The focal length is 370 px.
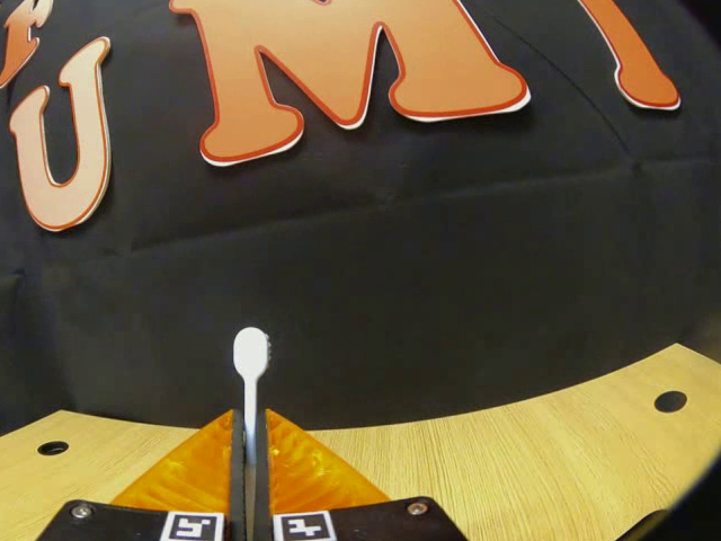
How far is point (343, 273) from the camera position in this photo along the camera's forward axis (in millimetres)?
390

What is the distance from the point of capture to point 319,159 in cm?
35.5

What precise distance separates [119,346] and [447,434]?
1.596 ft

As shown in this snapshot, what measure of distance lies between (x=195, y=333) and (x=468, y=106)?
0.44 metres

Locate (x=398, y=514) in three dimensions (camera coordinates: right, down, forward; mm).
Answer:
(16, 69, 72)

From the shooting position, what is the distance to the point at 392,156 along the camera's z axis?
348 millimetres

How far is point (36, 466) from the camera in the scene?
290 mm

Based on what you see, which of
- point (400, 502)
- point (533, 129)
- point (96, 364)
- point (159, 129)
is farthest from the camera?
point (96, 364)

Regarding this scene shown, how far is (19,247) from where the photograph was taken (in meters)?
0.42

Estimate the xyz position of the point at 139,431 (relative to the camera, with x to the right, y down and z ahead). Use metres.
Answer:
(-0.338, 0.312, 0.458)

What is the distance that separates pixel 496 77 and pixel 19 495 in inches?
31.06

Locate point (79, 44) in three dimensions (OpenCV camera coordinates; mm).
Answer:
(-393, -411, 323)

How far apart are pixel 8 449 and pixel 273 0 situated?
33.92 inches

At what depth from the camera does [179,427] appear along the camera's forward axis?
47.6cm

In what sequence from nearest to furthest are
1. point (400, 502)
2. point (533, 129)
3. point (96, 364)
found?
point (400, 502) → point (533, 129) → point (96, 364)

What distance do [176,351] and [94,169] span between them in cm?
31.4

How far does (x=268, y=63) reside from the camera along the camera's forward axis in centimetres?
32.4

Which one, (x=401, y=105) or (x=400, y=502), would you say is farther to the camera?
(x=401, y=105)

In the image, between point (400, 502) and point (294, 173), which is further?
point (294, 173)

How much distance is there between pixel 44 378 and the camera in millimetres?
456

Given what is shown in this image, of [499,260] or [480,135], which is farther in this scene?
[499,260]

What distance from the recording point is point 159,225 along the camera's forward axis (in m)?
0.39

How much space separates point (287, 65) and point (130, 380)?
54.9 centimetres
